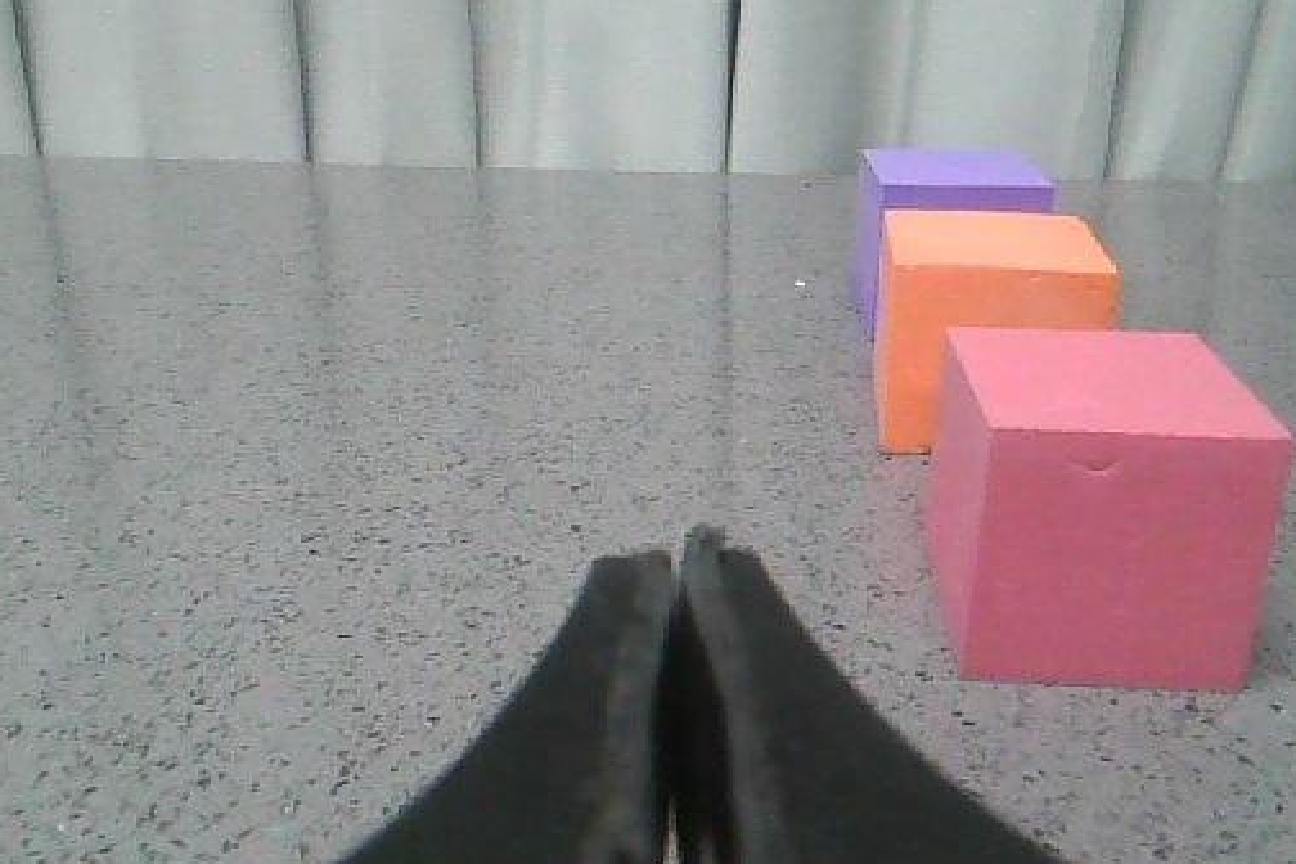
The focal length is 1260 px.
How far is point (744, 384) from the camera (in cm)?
43.8
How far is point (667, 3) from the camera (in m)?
0.693
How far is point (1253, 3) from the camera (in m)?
0.672
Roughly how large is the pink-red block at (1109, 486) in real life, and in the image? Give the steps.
True span ~ 8.3 cm
Opposite edges: (1102, 682), (1116, 332)
Apparent span = sqrt((1116 - 1102)**2 + (682 - 332)**2) = 350 px
